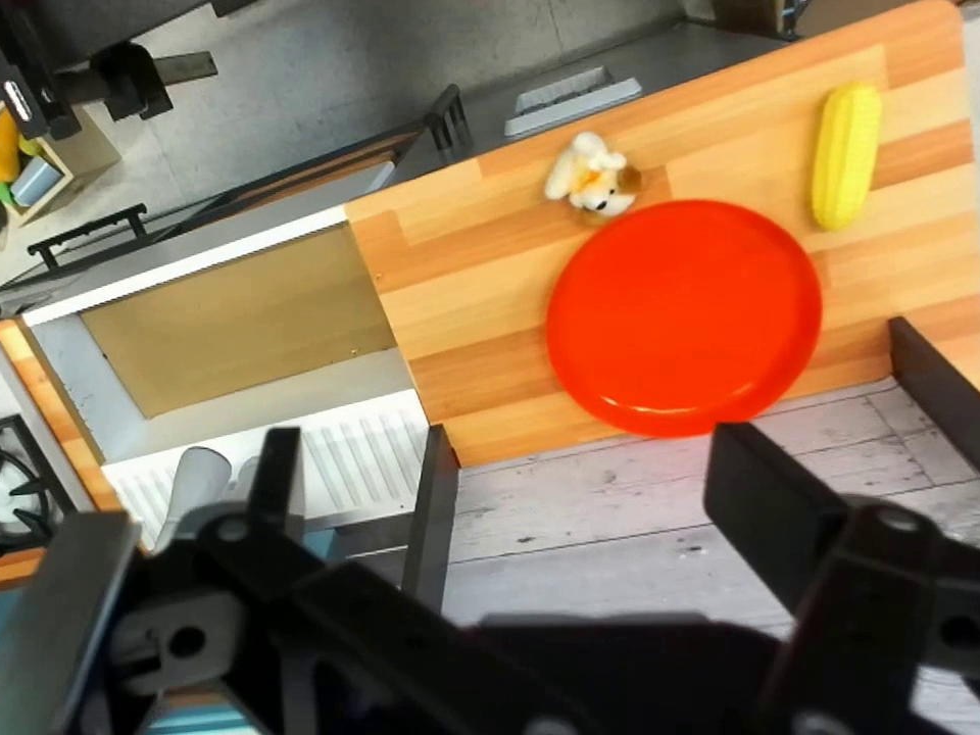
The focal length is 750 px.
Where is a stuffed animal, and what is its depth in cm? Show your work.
Location: (587, 177)
Edge pixels: (584, 210), (605, 143)
Apparent size = √((605 − 584)² + (210 − 143)²) = 70 px
Physical size ≈ 4.3 cm
Depth = focal length × physical size ÷ apparent size = 750 × 4.3 ÷ 70 = 46.1 cm
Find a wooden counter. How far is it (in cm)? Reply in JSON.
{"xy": [480, 305], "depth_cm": 58.2}
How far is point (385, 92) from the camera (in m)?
1.069
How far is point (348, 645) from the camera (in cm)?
8.6
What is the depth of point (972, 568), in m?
0.114
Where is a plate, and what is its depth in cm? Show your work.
Location: (683, 316)
Edge pixels: (683, 200), (683, 437)
Apparent size = 437 − 200 = 237 px
Physical size ≈ 18.1 cm
Depth = focal length × physical size ÷ apparent size = 750 × 18.1 ÷ 237 = 57.3 cm
